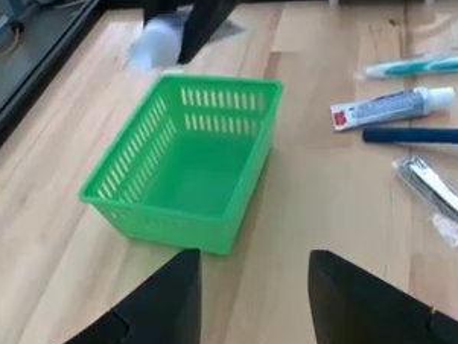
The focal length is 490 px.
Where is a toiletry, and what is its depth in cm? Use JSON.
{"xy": [407, 104], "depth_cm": 42.1}
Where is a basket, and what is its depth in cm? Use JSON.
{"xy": [169, 186], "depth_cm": 41.3}
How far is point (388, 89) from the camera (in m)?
0.46
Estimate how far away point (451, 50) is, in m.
0.49
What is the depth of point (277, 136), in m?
0.44
